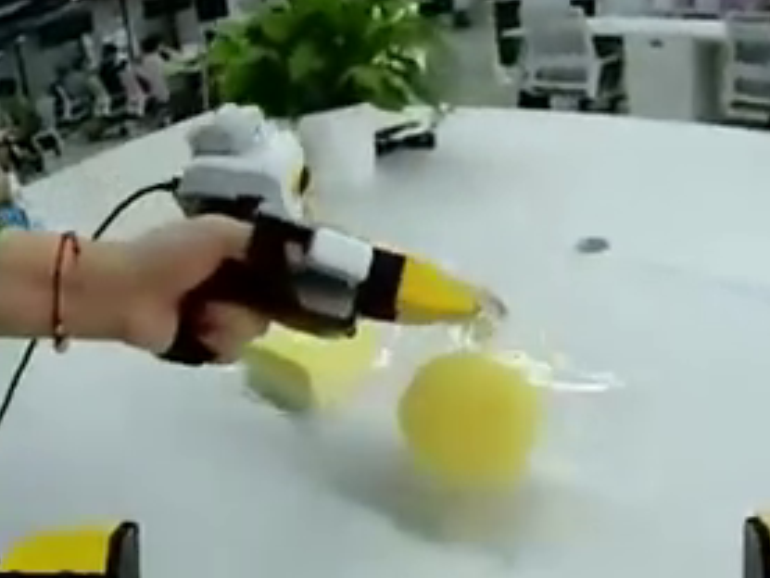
Measuring horizontal pixel position from the image's left edge, is the round yellow block at x=471, y=407 farther from that edge than the flatter yellow block at x=298, y=370?
=> yes
If a cursor that belongs on the plant sat on the round yellow block at x=471, y=407 instead, which way would it be off, left or right?
=> right
If a short strip of tape had to go all the way around its width, which is it less likely to reach around, the round yellow block at x=471, y=407 or the plant?
=> the plant
Does the round yellow block at x=471, y=407 need a smaller clear spot on the shelf than the plant before the robot sets it down?
=> yes
A robot ignoring depth compares the image sizes of the round yellow block at x=471, y=407 and the plant. Would it overestimate or underestimate the true size of the round yellow block at x=471, y=407 relative to the plant?
=> overestimate
Treated as a south-up map, would the plant lie to the north of the flatter yellow block at x=298, y=370?
=> no
